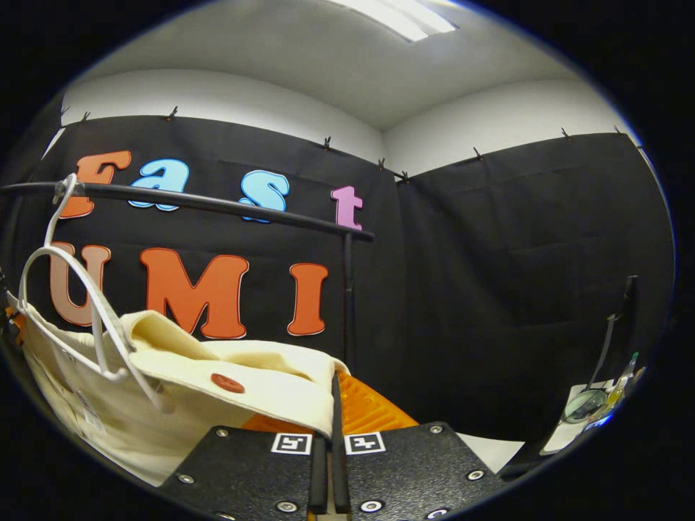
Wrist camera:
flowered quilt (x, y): Not found
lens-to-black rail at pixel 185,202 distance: 19.3 cm
